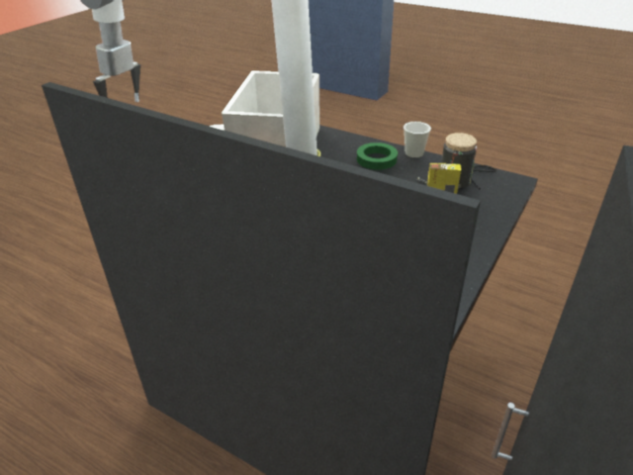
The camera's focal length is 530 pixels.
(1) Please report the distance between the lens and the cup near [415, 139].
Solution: 1.45 meters
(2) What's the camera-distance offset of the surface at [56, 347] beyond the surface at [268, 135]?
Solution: 0.54 meters
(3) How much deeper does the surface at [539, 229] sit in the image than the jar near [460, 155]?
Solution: 1.13 meters
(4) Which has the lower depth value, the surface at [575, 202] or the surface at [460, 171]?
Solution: The surface at [460, 171]
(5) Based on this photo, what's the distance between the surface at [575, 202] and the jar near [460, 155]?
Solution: 1.59 meters
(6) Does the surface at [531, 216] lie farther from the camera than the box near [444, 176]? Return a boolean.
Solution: True
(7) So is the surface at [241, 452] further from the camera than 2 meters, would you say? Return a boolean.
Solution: False
